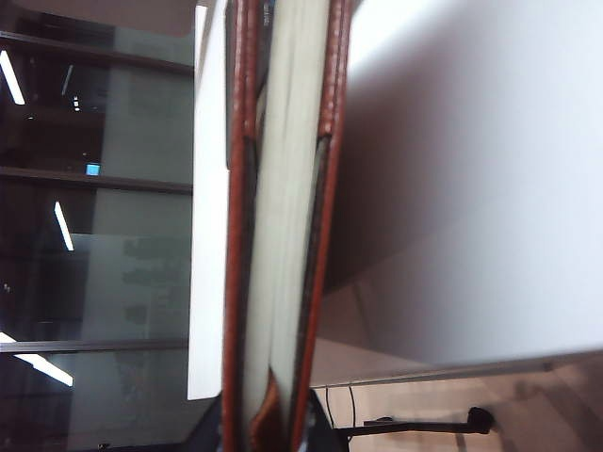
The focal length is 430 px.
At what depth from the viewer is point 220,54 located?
61.6 centimetres

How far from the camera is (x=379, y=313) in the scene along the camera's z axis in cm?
16.5

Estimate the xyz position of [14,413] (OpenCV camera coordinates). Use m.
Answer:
(-1.600, 1.037, 2.336)

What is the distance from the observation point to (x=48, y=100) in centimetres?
302.5

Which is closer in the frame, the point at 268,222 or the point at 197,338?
the point at 268,222

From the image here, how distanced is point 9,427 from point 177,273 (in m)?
1.212

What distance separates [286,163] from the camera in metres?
0.080

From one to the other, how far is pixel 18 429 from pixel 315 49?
9.723ft

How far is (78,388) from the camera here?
2464 mm

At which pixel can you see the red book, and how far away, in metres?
[282,234], 0.081 metres

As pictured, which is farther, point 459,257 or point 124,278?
point 124,278

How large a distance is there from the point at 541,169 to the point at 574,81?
0.020 meters

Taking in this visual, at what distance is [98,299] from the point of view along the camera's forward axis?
2657 mm

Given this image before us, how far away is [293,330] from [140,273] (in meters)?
2.925

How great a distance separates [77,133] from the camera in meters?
3.001

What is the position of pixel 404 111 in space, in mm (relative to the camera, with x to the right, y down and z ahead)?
(36, -41, 156)

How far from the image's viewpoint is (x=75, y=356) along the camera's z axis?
8.252 feet

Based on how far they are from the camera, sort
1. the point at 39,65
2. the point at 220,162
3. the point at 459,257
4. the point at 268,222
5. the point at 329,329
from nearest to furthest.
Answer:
the point at 268,222 → the point at 459,257 → the point at 329,329 → the point at 220,162 → the point at 39,65
